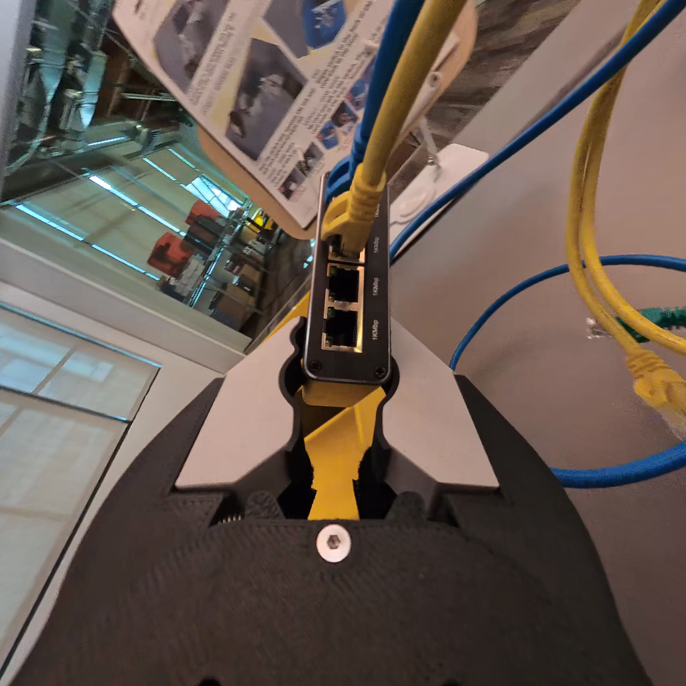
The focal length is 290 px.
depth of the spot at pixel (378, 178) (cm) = 7.5
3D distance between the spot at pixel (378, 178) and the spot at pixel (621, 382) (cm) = 22.7
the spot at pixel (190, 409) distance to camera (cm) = 8.2
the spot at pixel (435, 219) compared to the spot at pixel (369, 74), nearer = spot at pixel (369, 74)
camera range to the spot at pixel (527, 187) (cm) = 34.2
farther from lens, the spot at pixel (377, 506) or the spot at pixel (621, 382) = spot at pixel (377, 506)
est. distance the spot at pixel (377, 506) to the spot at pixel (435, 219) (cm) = 41.1
